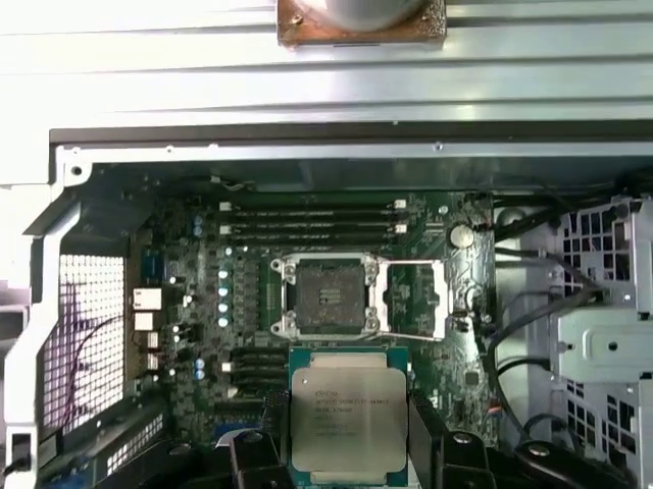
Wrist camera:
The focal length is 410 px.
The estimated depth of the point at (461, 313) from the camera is 34.8 centimeters.
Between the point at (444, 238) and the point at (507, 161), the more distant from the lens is the point at (444, 238).
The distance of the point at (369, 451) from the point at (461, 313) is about 22.4 centimeters.
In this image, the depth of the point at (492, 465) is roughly 10.6 centimeters.
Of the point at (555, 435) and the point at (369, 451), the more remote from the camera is the point at (555, 435).
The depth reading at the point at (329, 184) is 33.1 centimeters.
